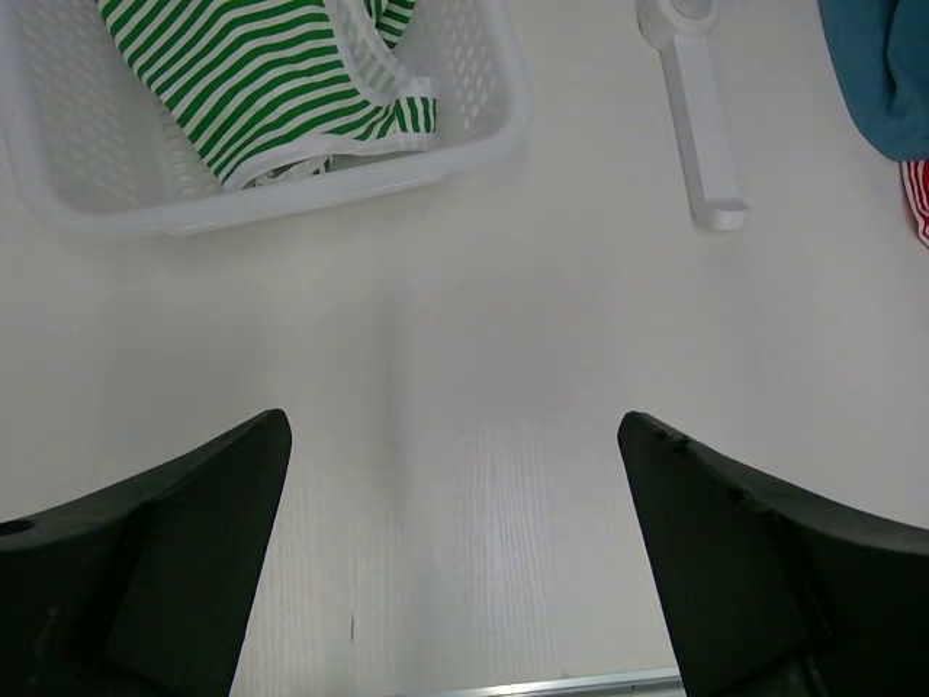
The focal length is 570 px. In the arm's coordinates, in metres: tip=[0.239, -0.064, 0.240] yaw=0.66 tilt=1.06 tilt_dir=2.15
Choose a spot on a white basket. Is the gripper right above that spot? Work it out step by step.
White basket: pixel (105, 166)
Spot straight below the gripper: (409, 448)
Offset right in the image ≈ -0.183 m
Offset up in the image ≈ 0.156 m
Image right, in the arm's axes = (cos(yaw), sin(yaw)) = (cos(0.66), sin(0.66)) = (0.790, 0.613)
Image up, in the arm's axes = (-sin(yaw), cos(yaw)) = (-0.613, 0.790)
Move = offset right × image right + offset up × image up = -0.183 × (0.790, 0.613) + 0.156 × (-0.613, 0.790) = (-0.240, 0.011) m
Target = tip + move = (0.239, -0.064) + (-0.240, 0.011) = (-0.001, -0.053) m
Distance to move = √((-0.240)² + 0.011²) = 0.240 m
Lined up (within 0.02 m)? 0.240 ≥ 0.02, so no
